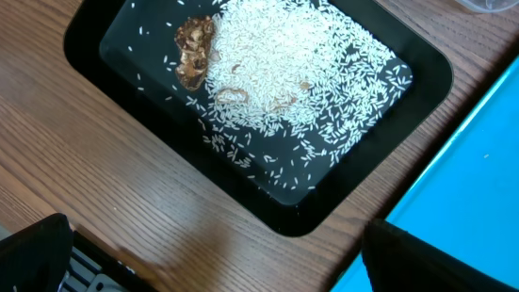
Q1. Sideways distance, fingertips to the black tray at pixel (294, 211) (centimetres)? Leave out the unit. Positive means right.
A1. +7.1

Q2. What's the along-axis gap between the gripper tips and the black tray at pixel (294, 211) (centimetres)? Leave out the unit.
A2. 15.1

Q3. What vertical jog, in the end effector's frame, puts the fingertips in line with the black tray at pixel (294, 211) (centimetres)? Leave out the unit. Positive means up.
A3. -12.8

